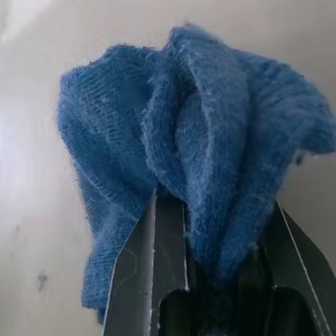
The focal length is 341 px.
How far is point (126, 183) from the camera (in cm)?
9.5
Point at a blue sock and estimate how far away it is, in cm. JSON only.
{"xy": [191, 159], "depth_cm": 7.0}
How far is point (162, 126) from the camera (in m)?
0.077
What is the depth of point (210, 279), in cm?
6.3
